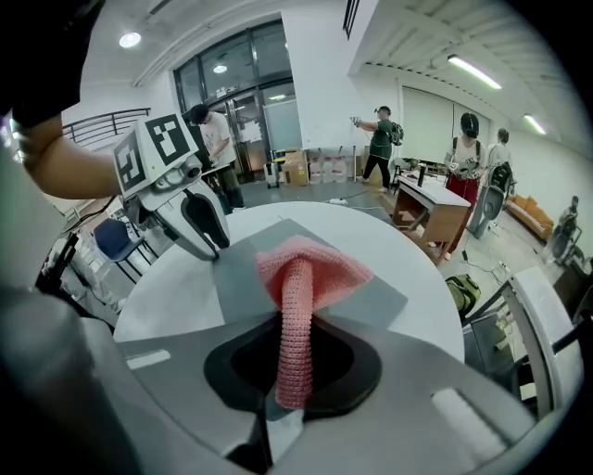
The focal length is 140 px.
1. Along the viewing direction, how far away is the point at (276, 134)?
A. 168.3cm
B. 576.1cm
C. 1066.1cm
D. 311.4cm
D.
2. Is the point at (220, 262) in excess of 40cm from the lens?
A. No
B. Yes
A.
3. Between the cloth at (310, 270) and the notebook at (380, 296), how far is it?
A. 4.5cm
B. 29.0cm
C. 8.3cm
D. 15.5cm
C.
4. camera to the point at (398, 255) distance pls
A. 10.2cm
B. 16.3cm
B.
5. What's the distance from my viewpoint to the cloth at (310, 270)?
A. 9.5cm
B. 5.1cm
A.
6. Figure out whether the point at (281, 225) or the notebook at (380, 296) is nearer the camera.
A. the point at (281, 225)
B. the notebook at (380, 296)
B.
7. How far is the point at (407, 222) from where the picture was taken?
A. 165.3cm
B. 109.2cm
A.
8. Distance, the point at (407, 222) to the point at (281, 225)?
A. 215.1cm
B. 52.5cm
C. 84.1cm
D. 134.5cm
A.
